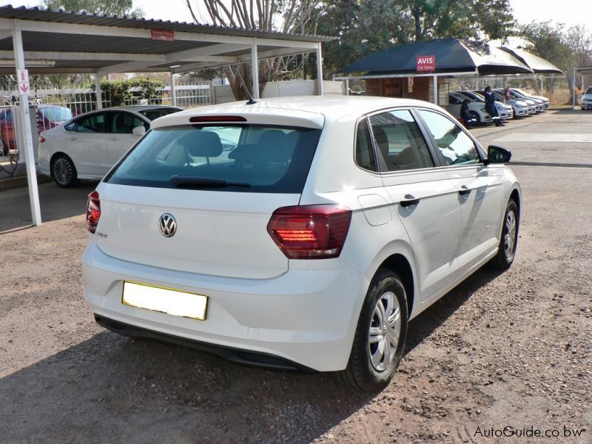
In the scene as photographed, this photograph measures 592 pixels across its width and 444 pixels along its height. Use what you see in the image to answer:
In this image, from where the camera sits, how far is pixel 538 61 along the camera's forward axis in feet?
141

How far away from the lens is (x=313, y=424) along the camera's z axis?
335cm

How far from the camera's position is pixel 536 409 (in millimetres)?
3441

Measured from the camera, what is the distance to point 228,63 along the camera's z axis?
18172 mm

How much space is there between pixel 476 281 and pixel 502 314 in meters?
0.89

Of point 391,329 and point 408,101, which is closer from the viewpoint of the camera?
point 391,329

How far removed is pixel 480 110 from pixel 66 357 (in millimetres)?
26827

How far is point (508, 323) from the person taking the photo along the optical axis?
470cm

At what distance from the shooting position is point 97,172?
1227cm

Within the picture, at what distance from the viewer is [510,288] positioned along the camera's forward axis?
550cm

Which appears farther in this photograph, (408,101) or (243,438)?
(408,101)

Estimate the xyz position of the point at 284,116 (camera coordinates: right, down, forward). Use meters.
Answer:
(-0.06, -0.58, 3.51)

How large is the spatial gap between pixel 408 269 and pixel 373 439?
1.08 metres

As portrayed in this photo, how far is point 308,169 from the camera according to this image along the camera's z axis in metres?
3.27

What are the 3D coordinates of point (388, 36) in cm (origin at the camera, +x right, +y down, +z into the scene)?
(552, -1112, 3847)

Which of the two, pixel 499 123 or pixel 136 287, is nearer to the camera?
pixel 136 287

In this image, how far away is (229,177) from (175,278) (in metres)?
0.61

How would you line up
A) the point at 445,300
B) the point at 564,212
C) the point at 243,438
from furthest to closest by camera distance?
the point at 564,212
the point at 445,300
the point at 243,438

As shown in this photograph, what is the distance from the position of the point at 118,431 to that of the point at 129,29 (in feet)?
30.4

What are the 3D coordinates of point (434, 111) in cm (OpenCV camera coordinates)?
(105, -83, 484)

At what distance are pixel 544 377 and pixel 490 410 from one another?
0.56 metres

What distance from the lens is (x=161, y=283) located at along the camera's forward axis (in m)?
3.41

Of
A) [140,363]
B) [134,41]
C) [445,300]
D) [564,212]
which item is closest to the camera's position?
[140,363]
